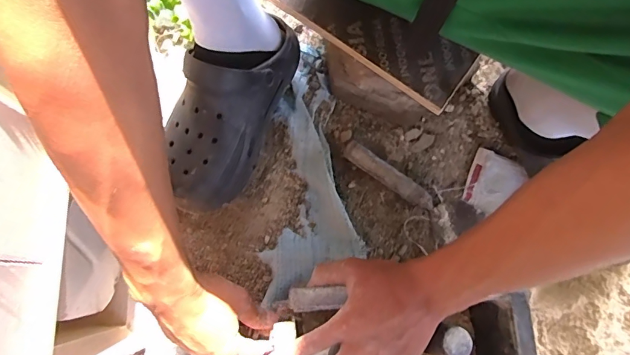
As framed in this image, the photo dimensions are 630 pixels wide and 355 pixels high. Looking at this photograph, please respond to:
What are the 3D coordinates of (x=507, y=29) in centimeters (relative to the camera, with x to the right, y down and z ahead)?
(15.0, -11.6, 32.4)

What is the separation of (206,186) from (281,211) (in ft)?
0.38

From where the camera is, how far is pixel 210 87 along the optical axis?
46.1 centimetres

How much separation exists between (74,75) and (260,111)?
29.6cm

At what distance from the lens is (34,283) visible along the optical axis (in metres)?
0.29

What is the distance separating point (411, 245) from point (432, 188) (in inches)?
3.27

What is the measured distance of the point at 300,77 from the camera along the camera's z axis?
0.59 m

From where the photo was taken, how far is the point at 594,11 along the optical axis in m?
0.28

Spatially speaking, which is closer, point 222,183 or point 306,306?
point 306,306

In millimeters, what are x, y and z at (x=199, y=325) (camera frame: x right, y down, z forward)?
(-99, 127, 356)

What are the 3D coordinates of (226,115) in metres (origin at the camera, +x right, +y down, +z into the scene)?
(-0.099, -0.070, 0.466)

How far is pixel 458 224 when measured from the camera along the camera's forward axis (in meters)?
0.54

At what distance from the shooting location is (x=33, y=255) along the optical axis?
0.29 meters

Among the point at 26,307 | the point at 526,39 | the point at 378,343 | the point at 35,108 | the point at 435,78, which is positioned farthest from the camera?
the point at 435,78

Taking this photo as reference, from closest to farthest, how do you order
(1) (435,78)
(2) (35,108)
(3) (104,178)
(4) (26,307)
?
(2) (35,108), (3) (104,178), (4) (26,307), (1) (435,78)

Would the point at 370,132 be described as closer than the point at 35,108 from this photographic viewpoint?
No

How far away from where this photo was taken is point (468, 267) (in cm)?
29.9

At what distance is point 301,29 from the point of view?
2.009 feet

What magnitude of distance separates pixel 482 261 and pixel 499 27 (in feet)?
0.61

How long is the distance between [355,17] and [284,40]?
0.306ft

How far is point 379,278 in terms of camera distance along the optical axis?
1.248ft

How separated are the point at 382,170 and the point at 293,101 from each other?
15.4 cm
